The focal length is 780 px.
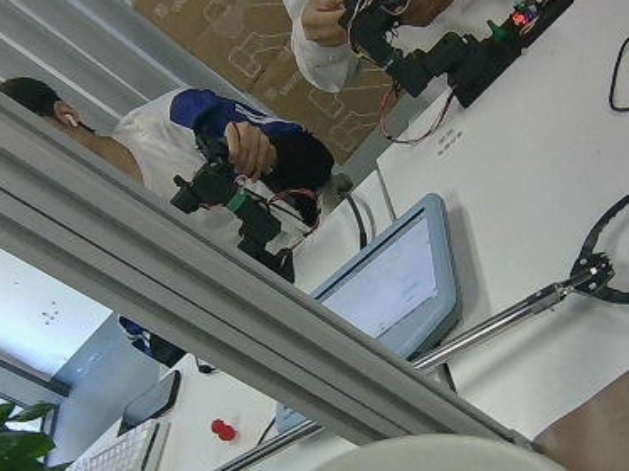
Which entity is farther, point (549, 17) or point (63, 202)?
point (549, 17)

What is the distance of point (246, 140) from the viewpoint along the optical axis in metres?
1.241

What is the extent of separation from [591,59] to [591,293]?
0.353 metres

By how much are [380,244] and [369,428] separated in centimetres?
49.9

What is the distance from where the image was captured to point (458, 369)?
794 millimetres

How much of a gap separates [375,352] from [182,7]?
96.36 inches

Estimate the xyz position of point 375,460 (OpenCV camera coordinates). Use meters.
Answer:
(0.011, 0.042, 0.142)

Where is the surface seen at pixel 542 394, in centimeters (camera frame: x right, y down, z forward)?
(20.7, 14.4, 68.6)

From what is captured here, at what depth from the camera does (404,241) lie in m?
0.952

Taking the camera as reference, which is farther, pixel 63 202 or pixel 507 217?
pixel 507 217

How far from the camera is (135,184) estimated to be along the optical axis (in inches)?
16.68

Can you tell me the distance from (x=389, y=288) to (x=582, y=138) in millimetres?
279

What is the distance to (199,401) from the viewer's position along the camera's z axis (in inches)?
47.95

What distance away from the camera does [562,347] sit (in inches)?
27.51

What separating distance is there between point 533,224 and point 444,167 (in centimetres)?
23.2

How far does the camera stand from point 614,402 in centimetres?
53.2

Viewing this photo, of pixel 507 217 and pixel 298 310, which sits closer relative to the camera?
pixel 298 310

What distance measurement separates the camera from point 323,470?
0.141 meters

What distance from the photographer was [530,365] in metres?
0.717

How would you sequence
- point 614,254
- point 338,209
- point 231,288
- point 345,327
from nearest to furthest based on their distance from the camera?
point 231,288 < point 345,327 < point 614,254 < point 338,209

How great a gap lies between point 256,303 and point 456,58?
0.716m

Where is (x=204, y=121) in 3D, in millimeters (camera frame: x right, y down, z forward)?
(-212, -220, 1553)

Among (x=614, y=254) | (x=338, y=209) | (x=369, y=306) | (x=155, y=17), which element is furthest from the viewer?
(x=155, y=17)
